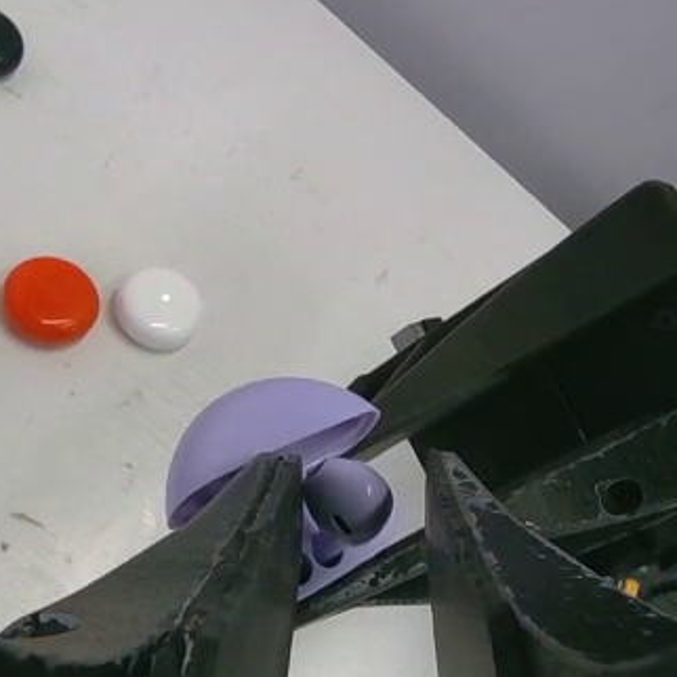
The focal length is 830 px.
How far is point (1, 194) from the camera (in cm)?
45.8
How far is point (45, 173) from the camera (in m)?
0.48
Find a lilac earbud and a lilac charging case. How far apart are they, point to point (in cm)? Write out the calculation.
Lilac earbud: at (350, 499), depth ≈ 16.5 cm
Lilac charging case: at (308, 419), depth ≈ 15.7 cm
Difference in the image plane ≈ 1.8 cm
Depth difference = 16.5 − 15.7 = 0.8 cm
Distance = √(difference in the image plane² + depth difference²) = √(1.8² + 0.8²) = 2.0 cm
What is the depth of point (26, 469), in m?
0.40
